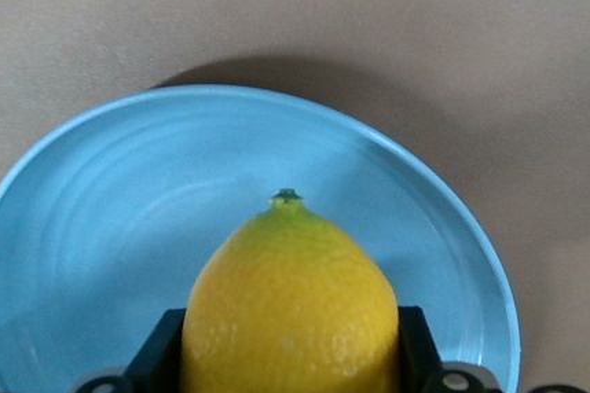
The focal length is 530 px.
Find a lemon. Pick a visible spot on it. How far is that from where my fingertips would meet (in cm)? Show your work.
Where the fingertips would meet: at (294, 327), depth ~ 16.4 cm
Lemon: at (288, 340), depth ~ 12.8 cm
Forward = object depth - fingertip depth = 12.8 - 16.4 = -3.6 cm
Right of the fingertips ~ 0.1 cm
Down from the fingertips ~ -1.0 cm
Total distance = sqrt(forward**2 + right**2 + down**2) = sqrt((-3.6)**2 + 0.1**2 + (-1.0)**2) = 3.7 cm
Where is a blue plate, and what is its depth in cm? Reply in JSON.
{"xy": [94, 216], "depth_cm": 21.1}
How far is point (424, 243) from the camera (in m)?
0.192
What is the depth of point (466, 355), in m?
0.198
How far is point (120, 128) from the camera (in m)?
0.190
